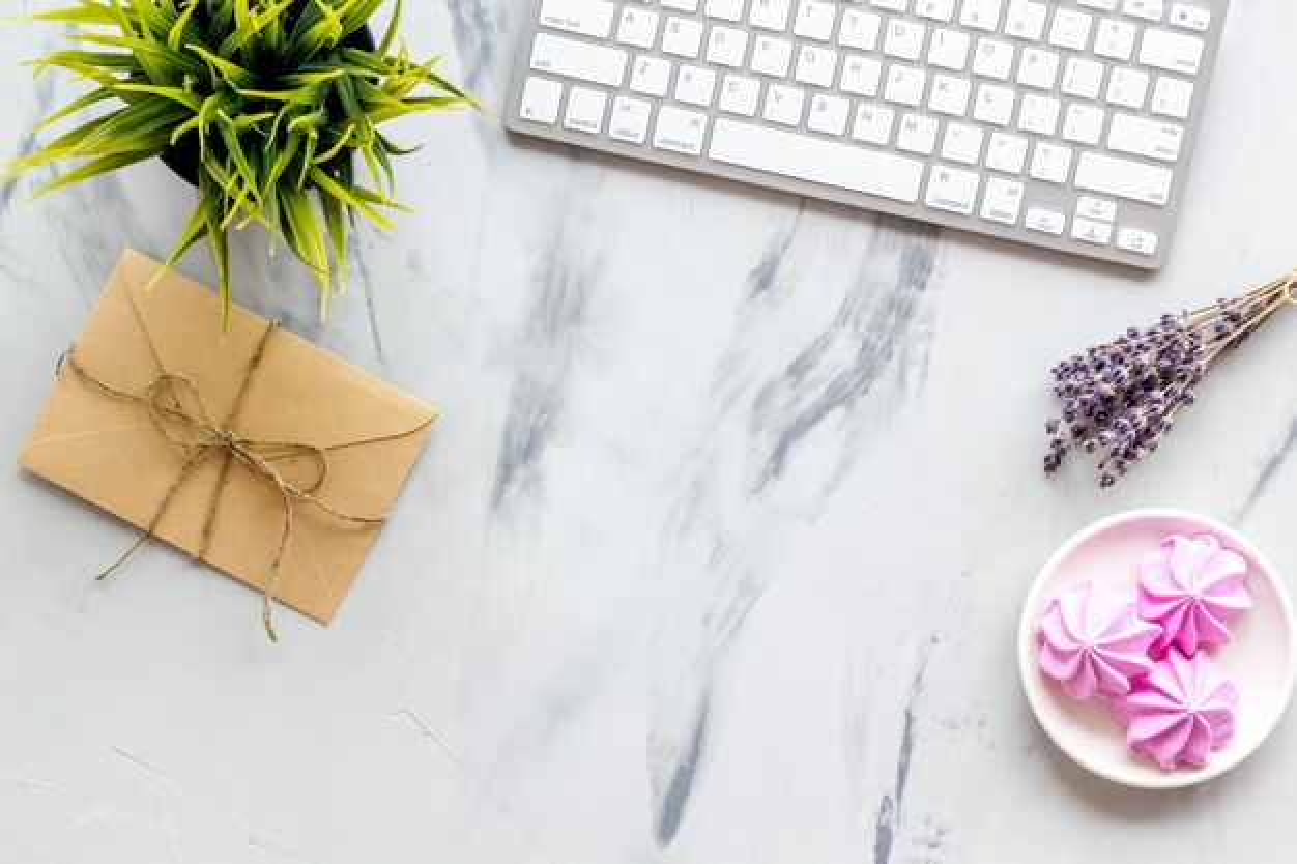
Q1. Can you measure the spot at x=1271, y=541 to the kraft paper envelope at x=268, y=413?
A1. Approximately 0.444m.

Q2. Can you measure the keyboard key at x=817, y=160 to the white ceramic plate at x=1237, y=657?
A2. Approximately 0.282m.

Q3. Can you measure the spot at x=1059, y=711 to the pink meringue cookie at x=1094, y=641?
A3. Approximately 0.044m.

Q4. Can you measure the spot at x=226, y=690 to the spot at x=1090, y=394?
A4. Approximately 0.398m.

Q5. In this picture, how far from the camera is the white ceramic plate?
A5. Approximately 0.912m.

Q6. I want to know how far the keyboard key at x=817, y=160 is from the camera.
A6. Approximately 0.909m.

Q7. What's the camera's distance to the pink meringue cookie at x=1094, y=641?
A7. Approximately 0.889m.

